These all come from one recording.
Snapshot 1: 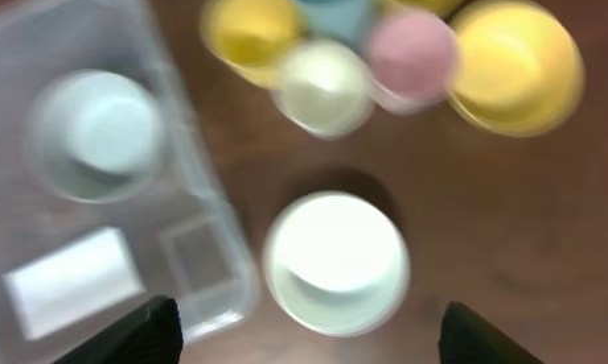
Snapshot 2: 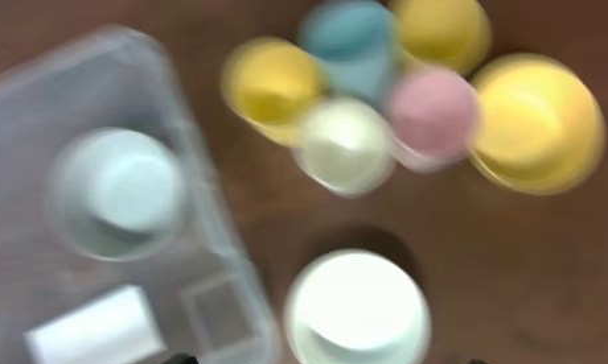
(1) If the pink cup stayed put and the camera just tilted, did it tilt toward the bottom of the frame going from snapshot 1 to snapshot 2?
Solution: No.
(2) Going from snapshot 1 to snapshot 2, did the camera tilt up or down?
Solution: Up.
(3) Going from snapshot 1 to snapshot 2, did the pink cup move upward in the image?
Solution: No.
